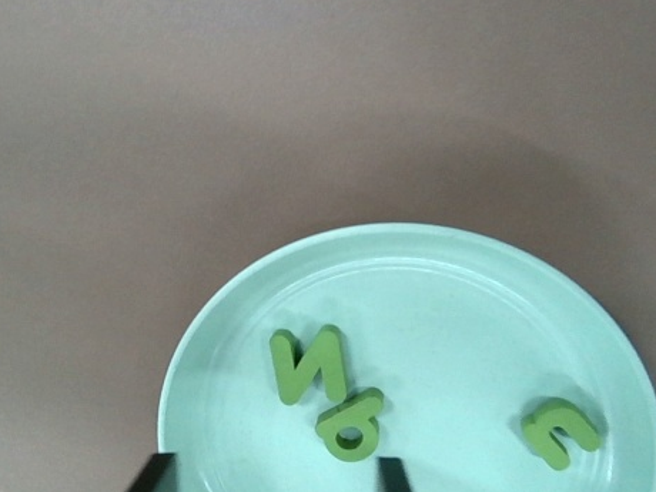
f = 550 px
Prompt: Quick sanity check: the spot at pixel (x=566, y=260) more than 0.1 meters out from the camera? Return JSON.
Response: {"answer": true}

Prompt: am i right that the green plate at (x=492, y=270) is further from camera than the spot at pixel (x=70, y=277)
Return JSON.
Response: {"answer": false}

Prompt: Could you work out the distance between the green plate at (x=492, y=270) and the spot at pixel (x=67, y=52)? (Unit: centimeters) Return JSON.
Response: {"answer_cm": 19.0}

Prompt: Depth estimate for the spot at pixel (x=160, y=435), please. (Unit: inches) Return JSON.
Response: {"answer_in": 8.7}

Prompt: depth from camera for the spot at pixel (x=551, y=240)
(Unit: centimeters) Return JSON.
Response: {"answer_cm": 21.7}

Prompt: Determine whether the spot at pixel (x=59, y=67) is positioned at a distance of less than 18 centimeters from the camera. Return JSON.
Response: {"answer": false}

